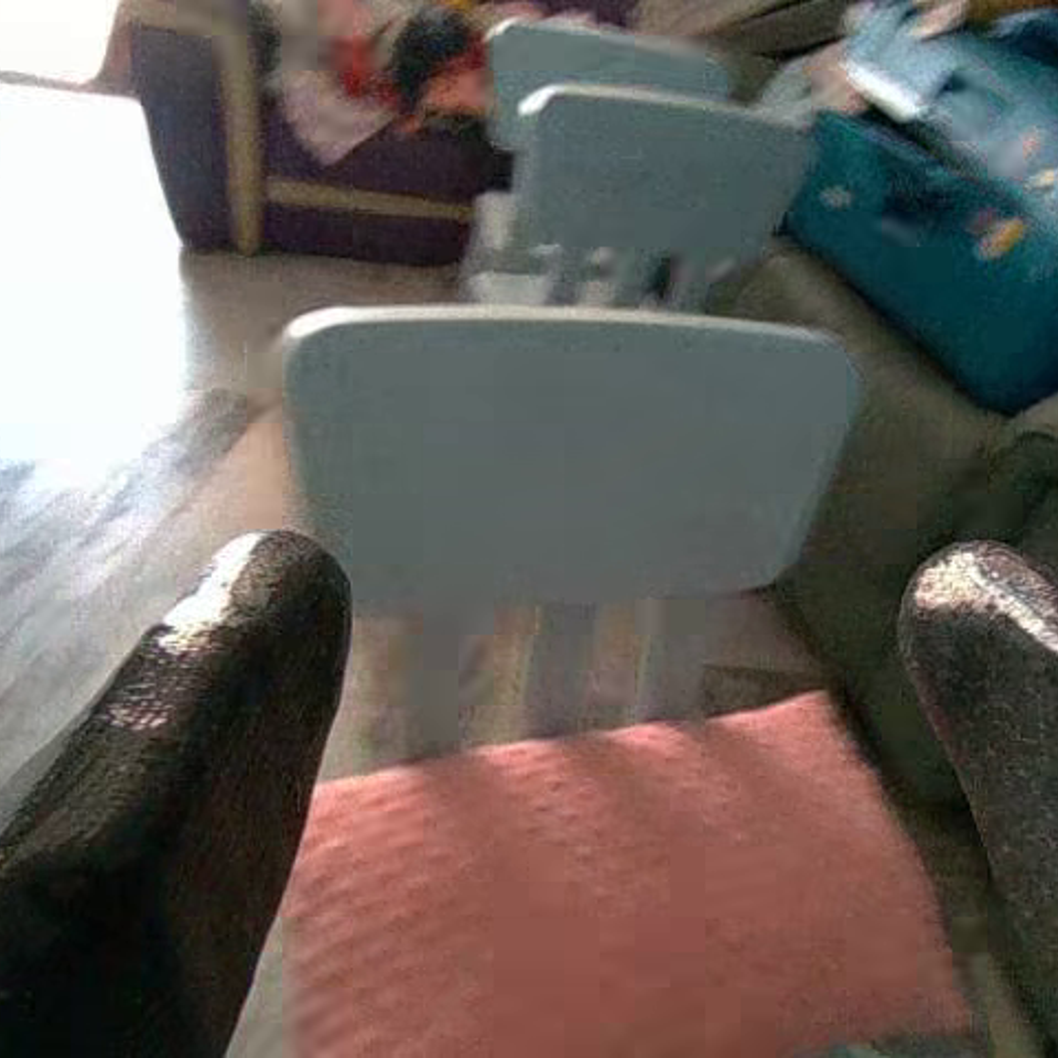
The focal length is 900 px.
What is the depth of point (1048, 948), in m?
0.077
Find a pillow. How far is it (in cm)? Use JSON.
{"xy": [607, 882], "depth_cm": 53.8}
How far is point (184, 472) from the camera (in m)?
1.357
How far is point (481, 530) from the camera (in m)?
0.551
